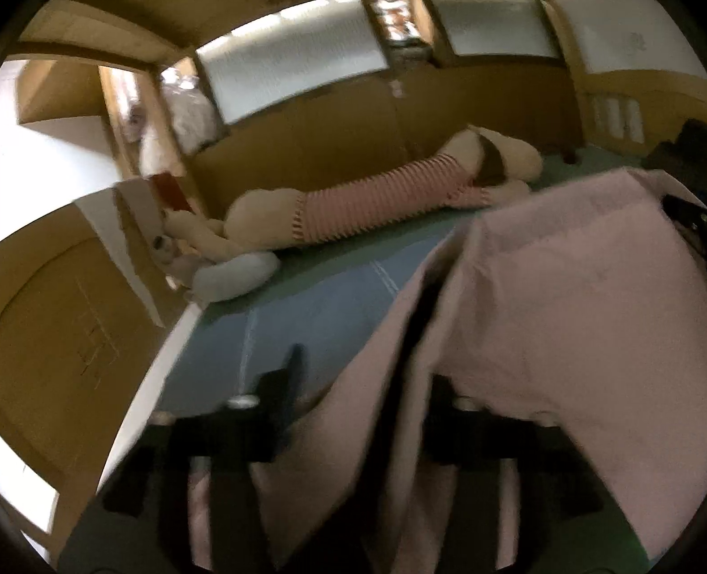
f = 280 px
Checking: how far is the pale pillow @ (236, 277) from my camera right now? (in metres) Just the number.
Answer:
0.653
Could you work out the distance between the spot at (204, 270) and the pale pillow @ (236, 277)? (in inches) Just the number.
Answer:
4.6
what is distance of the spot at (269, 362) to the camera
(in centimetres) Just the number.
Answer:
42.7
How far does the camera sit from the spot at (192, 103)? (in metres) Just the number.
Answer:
0.740
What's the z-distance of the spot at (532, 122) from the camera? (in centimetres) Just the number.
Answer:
88.4
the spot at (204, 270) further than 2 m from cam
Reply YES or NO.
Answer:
NO.
